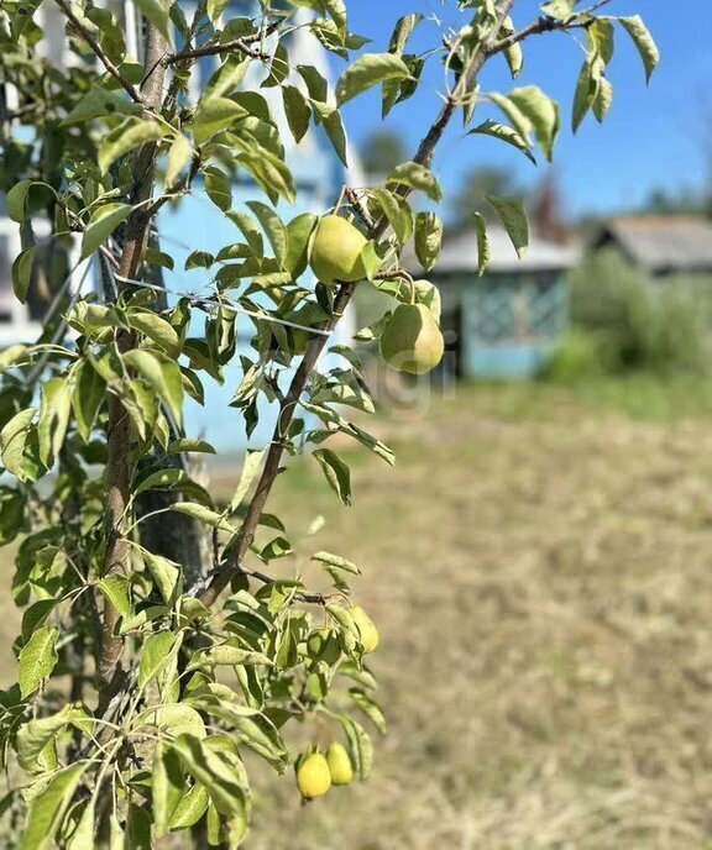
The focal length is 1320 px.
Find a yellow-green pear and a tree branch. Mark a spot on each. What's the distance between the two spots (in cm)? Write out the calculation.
Yellow-green pear: pixel (338, 251), depth ~ 126.8 cm
Tree branch: pixel (116, 410), depth ~ 139.8 cm
Difference across the image ~ 28.1 cm
Depth difference = 139.8 - 126.8 = 13.0 cm
Distance = sqrt(difference across the image**2 + depth difference**2) = sqrt(28.1**2 + 13.0**2) = 31.0 cm
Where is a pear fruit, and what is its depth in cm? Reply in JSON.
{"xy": [412, 340], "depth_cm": 136.9}
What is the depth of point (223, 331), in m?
1.441
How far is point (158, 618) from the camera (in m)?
1.483
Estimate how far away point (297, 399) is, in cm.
143.8
